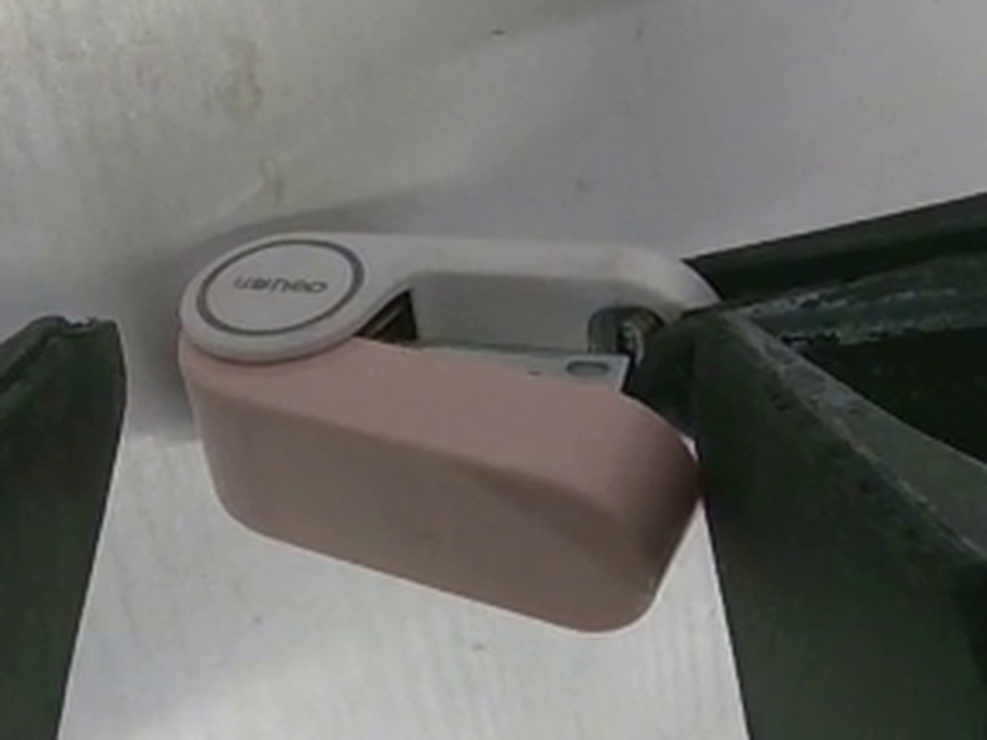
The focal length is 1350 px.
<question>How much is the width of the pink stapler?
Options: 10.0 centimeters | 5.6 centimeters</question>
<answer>5.6 centimeters</answer>
